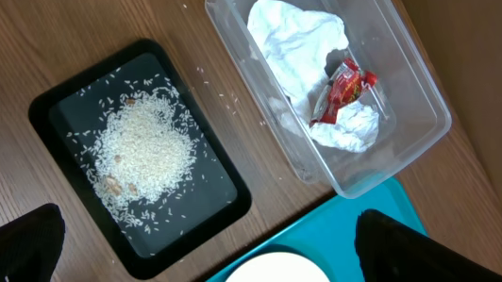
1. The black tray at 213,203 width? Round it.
My estimate is 20 cm.
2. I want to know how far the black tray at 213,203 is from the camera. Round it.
Around 44 cm.
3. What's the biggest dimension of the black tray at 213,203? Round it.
29 cm.
